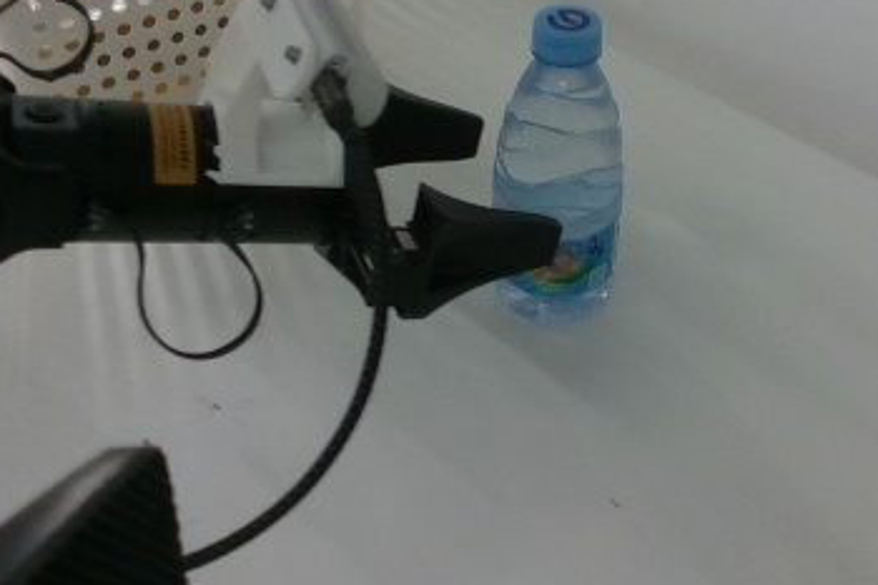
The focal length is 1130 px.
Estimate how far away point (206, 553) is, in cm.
45.6
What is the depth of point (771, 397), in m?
0.54
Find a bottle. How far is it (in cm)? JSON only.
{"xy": [560, 149], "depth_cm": 51.7}
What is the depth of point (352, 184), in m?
0.44
